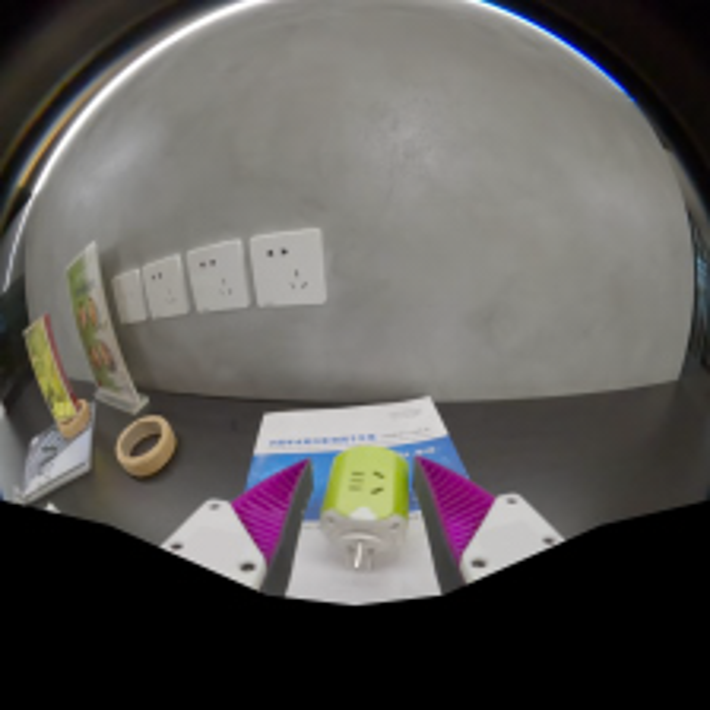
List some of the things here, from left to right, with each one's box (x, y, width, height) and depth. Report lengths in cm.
white wall socket: [111, 269, 38, 54], 33.3 cm
beige tape roll: [114, 415, 64, 64], 25.7 cm
white wall socket: [143, 254, 47, 66], 33.3 cm
white wall socket: [187, 241, 63, 73], 31.6 cm
blue and white book: [247, 396, 219, 206], 30.2 cm
white wall socket: [250, 228, 76, 79], 30.6 cm
green travel plug adapter: [320, 447, 89, 124], 14.5 cm

